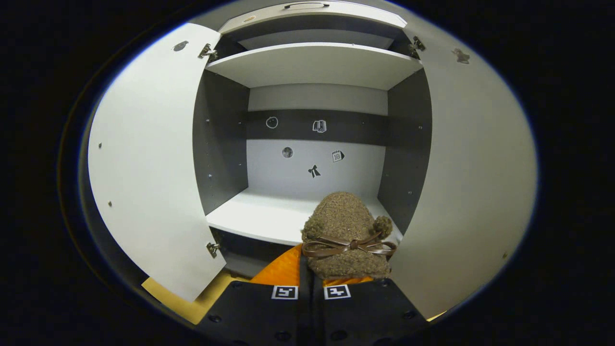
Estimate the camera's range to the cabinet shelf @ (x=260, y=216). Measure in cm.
36.4

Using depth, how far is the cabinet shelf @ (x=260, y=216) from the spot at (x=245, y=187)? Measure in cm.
21.6

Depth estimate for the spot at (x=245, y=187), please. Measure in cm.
53.6

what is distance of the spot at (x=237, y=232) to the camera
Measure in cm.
29.5

